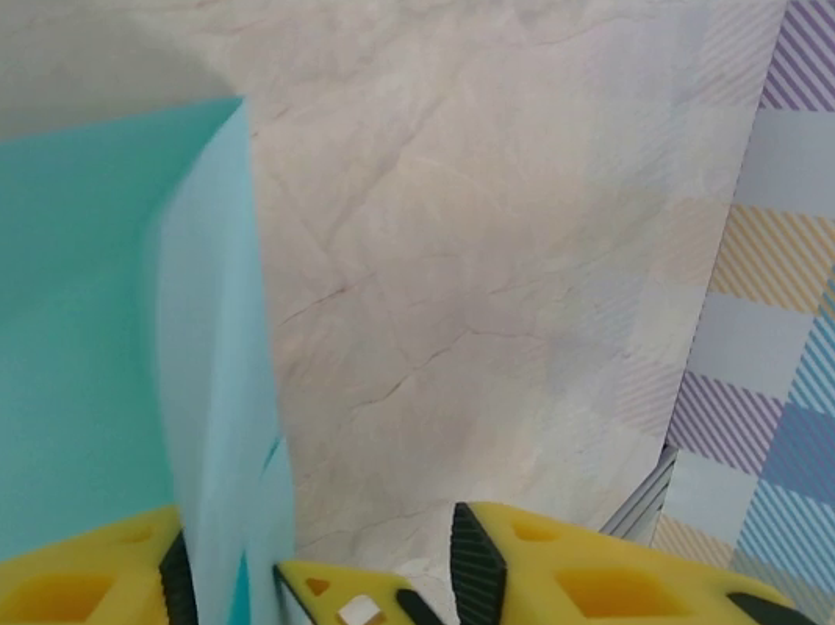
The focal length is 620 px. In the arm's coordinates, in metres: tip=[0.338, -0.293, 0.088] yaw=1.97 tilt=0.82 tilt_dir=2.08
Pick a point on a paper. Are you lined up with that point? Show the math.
Paper: pixel (49, 294)
Where the gripper would land, going straight down: (106, 383)
Error right in the picture ≈ -0.009 m
Error up in the picture ≈ 0.025 m
Picture right, in the arm's axes = (cos(yaw), sin(yaw)) = (cos(1.97), sin(1.97)) = (-0.389, 0.921)
Picture up, in the arm's axes = (-sin(yaw), cos(yaw)) = (-0.921, -0.389)
Move = error right * picture right + error up * picture up = -0.009 * (-0.389, 0.921) + 0.025 * (-0.921, -0.389) = (-0.020, -0.018) m
New position = tip + move = (0.338, -0.293) + (-0.020, -0.018) = (0.318, -0.311) m
Distance to move = sqrt((-0.020)^2 + (-0.018)^2) = 0.027 m
Lined up (within 0.02 m)? 0.027 >= 0.02, so no
